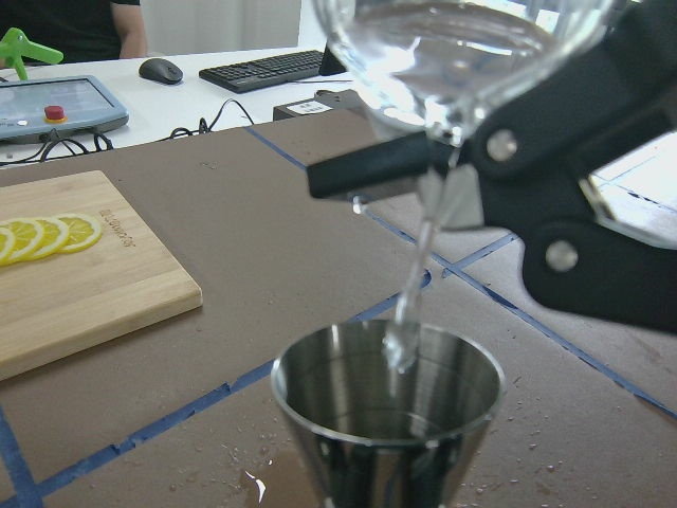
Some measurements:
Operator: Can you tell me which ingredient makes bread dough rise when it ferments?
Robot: Yeast
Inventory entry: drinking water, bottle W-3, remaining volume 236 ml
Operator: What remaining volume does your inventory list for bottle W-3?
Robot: 236 ml
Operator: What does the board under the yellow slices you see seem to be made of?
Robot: The board seems to be made of wood.
Operator: Ranking the point at <314, 439> and the point at <54, 288> by distance from the camera, which comes out farther?
Robot: point at <54, 288>
Operator: The point at <339, 162> and the steel cup at <386, 413>: which is further from the camera?
Robot: steel cup at <386, 413>
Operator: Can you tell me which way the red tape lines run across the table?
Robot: The tape lines are blue, not red.
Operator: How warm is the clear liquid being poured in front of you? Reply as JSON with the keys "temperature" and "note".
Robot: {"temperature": null, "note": "I can't tell the liquid's temperature from a photo."}
